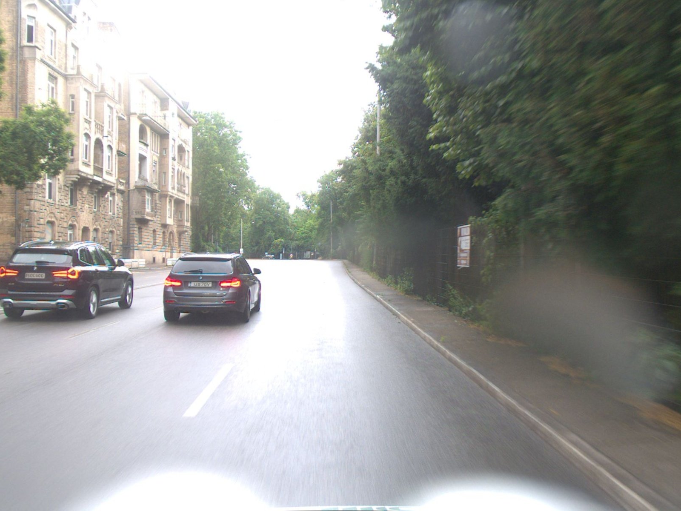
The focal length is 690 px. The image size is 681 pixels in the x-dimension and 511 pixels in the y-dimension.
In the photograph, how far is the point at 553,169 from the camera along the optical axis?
6.14m

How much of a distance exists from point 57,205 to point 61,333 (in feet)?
134

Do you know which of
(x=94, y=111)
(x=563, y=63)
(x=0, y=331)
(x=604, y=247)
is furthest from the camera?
(x=94, y=111)

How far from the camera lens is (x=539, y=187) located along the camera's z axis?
6.94 m

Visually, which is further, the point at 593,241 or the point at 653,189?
the point at 593,241

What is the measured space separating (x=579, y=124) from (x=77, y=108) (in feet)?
172

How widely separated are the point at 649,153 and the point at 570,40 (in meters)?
1.25

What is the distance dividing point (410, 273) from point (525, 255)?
41.0 ft

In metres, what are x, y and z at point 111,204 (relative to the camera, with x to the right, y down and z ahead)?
(-20.59, -4.40, 61.70)

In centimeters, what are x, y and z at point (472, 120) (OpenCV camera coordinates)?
(171, -167, 891)

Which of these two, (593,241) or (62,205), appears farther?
(62,205)

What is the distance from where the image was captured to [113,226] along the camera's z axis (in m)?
62.3

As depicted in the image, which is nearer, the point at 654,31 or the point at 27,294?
the point at 654,31

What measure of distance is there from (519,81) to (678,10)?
4307 millimetres

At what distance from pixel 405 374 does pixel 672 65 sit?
544 cm

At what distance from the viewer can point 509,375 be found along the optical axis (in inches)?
310

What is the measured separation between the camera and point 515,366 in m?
8.53

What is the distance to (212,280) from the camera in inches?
528

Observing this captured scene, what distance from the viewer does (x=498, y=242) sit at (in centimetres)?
1232

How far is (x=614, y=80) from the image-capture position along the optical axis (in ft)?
15.3

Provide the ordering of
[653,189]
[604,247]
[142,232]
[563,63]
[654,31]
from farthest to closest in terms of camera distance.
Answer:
[142,232]
[604,247]
[563,63]
[653,189]
[654,31]

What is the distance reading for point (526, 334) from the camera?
9.72m

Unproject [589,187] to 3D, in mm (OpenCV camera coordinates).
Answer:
(2100, -549, 5794)
